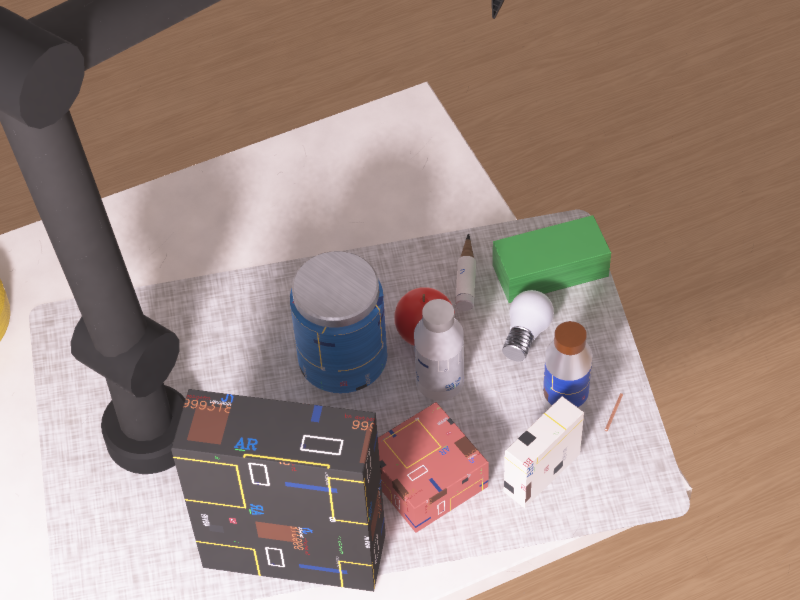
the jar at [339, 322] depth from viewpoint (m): 1.6
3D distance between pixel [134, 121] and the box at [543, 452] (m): 1.4
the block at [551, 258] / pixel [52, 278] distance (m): 0.5
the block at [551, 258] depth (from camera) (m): 1.7
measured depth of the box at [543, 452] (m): 1.6
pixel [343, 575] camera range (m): 1.6
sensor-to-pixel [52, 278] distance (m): 1.8
